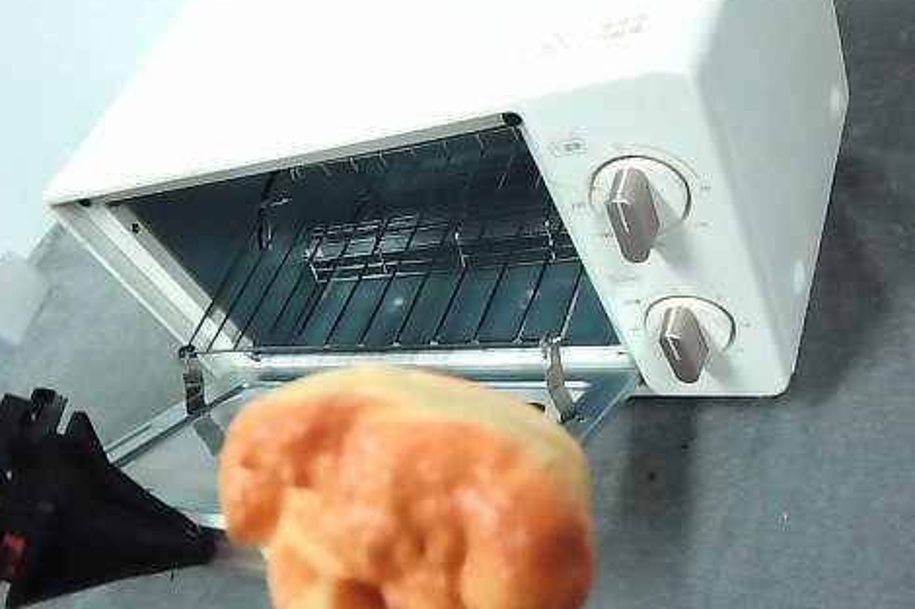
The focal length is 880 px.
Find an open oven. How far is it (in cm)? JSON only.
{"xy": [697, 92], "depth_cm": 28.5}
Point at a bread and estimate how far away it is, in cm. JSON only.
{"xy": [415, 520], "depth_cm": 9.4}
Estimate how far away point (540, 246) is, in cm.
53.5
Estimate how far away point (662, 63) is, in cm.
28.3
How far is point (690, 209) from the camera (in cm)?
32.3
